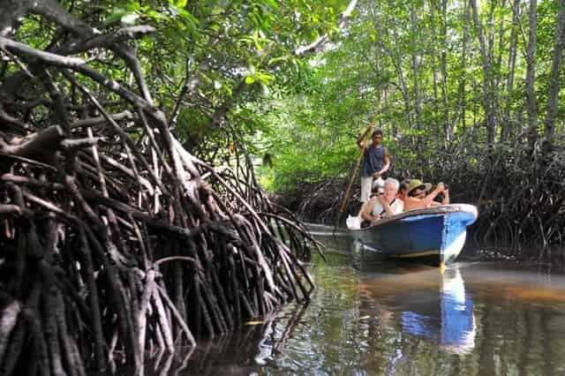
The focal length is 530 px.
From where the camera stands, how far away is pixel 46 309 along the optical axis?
2.34 m

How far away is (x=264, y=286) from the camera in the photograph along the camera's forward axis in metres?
4.14

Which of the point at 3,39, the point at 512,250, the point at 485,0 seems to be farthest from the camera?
the point at 485,0

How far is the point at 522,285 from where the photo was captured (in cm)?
545

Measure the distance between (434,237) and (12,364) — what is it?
5.40 meters

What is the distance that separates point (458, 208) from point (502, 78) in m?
8.17

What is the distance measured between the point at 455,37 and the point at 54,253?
48.2ft

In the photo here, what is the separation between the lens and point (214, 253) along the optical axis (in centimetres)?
369

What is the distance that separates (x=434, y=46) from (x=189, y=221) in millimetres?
10794

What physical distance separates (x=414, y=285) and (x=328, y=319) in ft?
5.97

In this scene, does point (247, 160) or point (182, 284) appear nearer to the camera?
point (182, 284)

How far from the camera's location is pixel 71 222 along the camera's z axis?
9.12 ft

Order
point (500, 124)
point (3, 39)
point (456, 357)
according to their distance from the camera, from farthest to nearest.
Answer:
point (500, 124) > point (456, 357) > point (3, 39)

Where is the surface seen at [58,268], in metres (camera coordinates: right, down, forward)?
(-1.06, 0.38, 2.53)

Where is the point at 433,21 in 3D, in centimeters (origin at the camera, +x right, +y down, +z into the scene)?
(357, -393, 1262)

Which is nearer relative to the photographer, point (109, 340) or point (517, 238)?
point (109, 340)

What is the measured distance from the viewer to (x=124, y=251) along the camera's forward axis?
2986mm

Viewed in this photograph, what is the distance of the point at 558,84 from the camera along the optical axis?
9383 mm

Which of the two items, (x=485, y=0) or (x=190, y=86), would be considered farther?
(x=485, y=0)

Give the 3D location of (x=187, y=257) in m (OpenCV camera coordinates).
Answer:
(-0.59, 0.43, 3.32)

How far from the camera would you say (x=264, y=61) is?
501 centimetres

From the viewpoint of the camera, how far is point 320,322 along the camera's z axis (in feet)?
12.8

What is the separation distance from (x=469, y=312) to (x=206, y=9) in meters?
3.01
